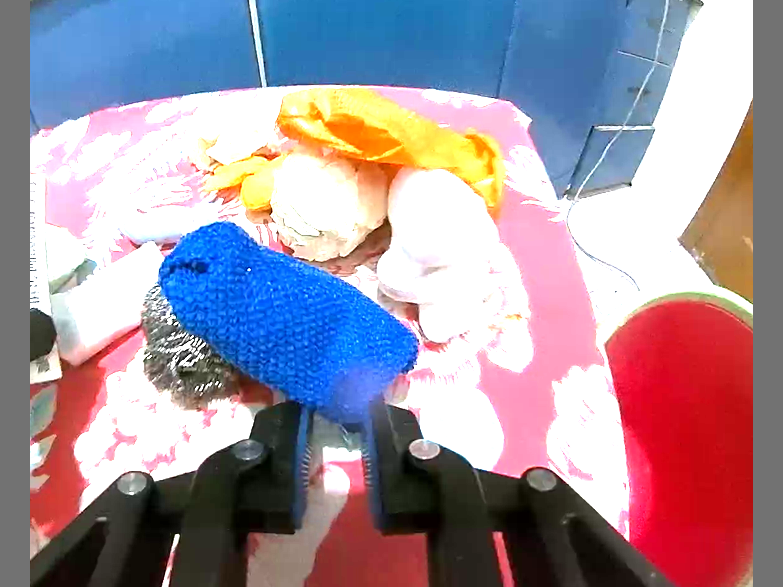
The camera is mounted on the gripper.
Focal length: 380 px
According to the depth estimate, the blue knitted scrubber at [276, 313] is 9 centimeters from the camera.
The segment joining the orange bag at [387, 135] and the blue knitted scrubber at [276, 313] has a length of 8 centimeters.
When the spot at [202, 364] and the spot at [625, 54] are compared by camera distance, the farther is the spot at [625, 54].
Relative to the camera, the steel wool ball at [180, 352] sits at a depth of 11 centimeters.
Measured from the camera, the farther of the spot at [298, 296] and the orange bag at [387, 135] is the orange bag at [387, 135].
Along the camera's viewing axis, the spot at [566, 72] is 71 centimeters out.
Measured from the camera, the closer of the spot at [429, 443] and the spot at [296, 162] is the spot at [429, 443].
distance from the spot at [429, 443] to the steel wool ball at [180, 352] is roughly 9 centimeters
